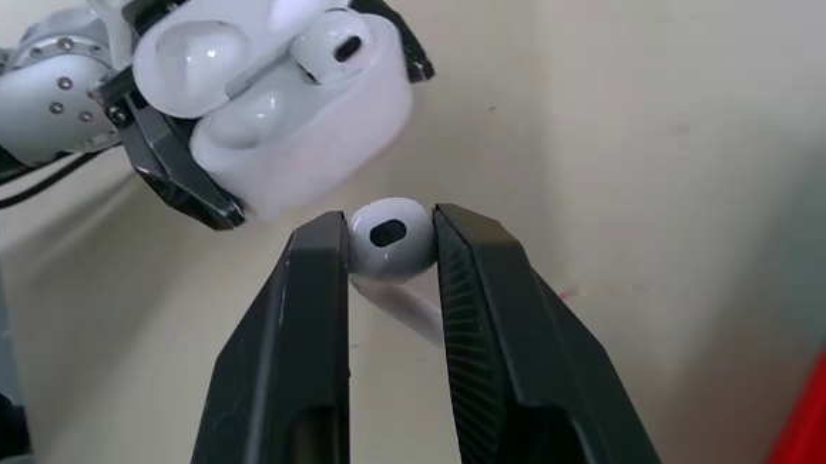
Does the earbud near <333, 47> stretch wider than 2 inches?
nope

